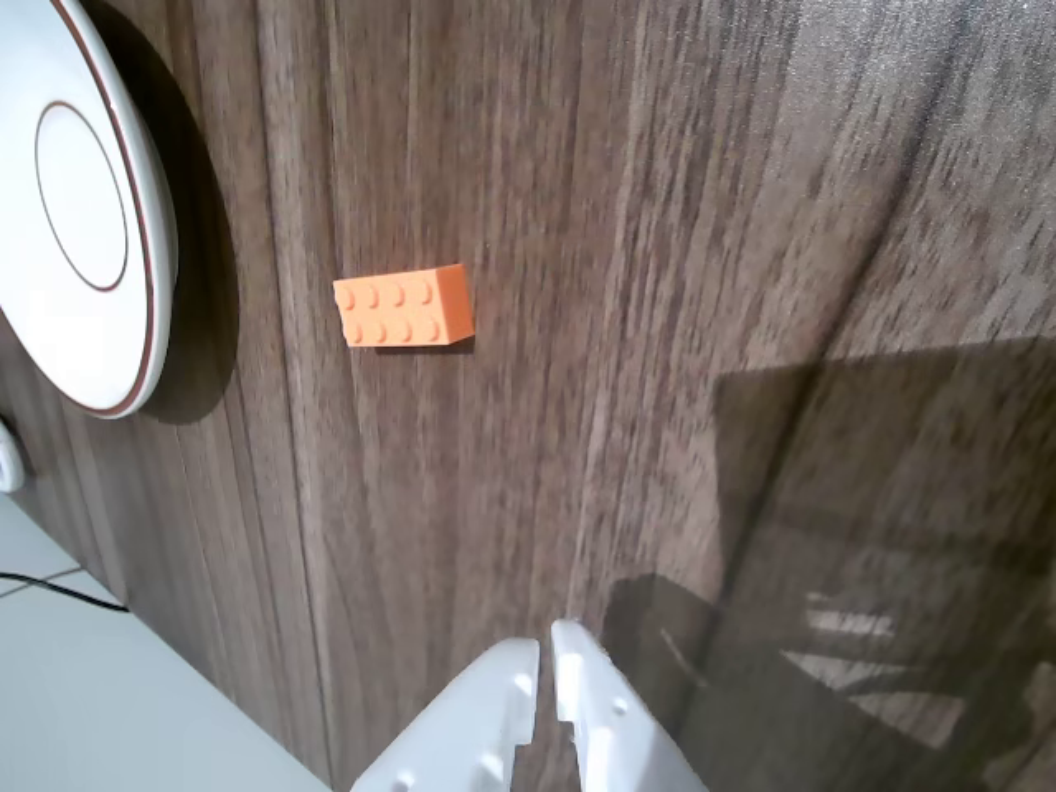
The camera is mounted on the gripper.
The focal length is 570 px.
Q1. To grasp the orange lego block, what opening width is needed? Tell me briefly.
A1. Probably around 1.7 centimetres.

